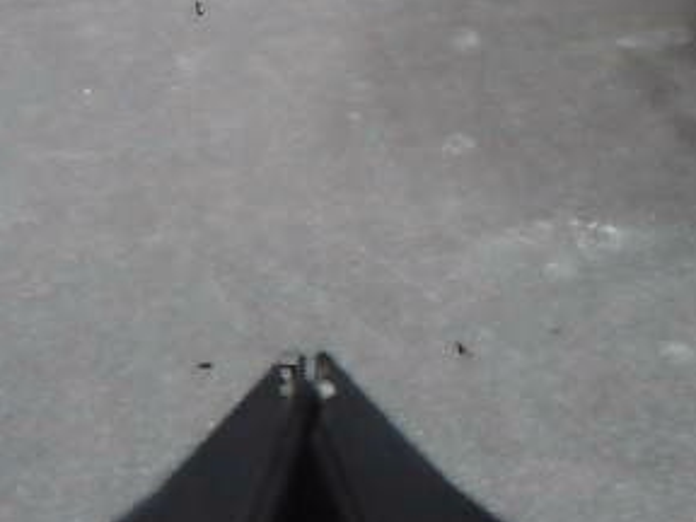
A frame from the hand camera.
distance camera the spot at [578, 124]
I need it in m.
Approximately 0.405 metres.
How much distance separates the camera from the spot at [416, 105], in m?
That's 0.421 metres.
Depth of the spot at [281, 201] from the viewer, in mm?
The camera is 373 millimetres from the spot at [281, 201].
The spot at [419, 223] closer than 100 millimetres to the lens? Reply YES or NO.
NO
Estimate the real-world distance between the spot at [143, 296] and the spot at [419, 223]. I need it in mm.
Looks like 92 millimetres.
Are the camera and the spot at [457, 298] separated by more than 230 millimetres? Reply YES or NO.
YES
